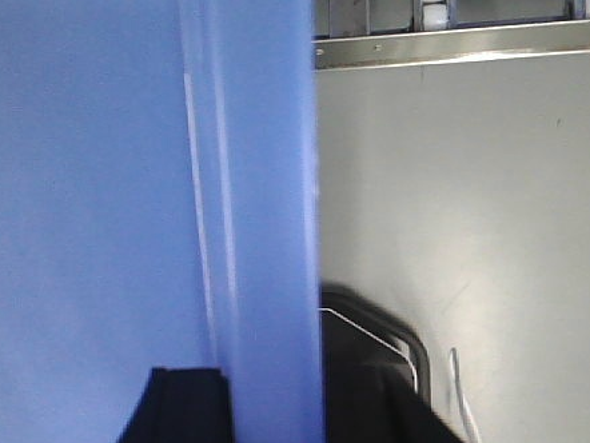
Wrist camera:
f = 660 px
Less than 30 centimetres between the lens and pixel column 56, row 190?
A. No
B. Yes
B. Yes
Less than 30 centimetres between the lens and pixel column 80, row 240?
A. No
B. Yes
B. Yes
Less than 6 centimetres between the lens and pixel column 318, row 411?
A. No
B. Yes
A. No
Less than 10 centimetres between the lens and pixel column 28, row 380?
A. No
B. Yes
A. No
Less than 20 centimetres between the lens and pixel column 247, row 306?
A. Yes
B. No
A. Yes
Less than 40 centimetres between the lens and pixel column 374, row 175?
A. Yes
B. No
B. No
